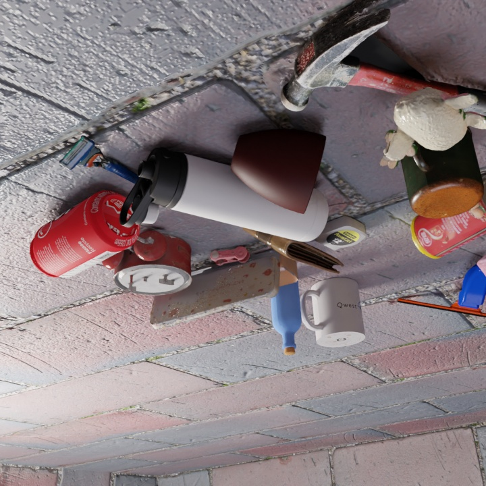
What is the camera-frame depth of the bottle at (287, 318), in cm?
100.3
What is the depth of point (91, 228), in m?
0.731
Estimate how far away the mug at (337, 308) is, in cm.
105.7
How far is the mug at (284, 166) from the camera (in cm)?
67.5
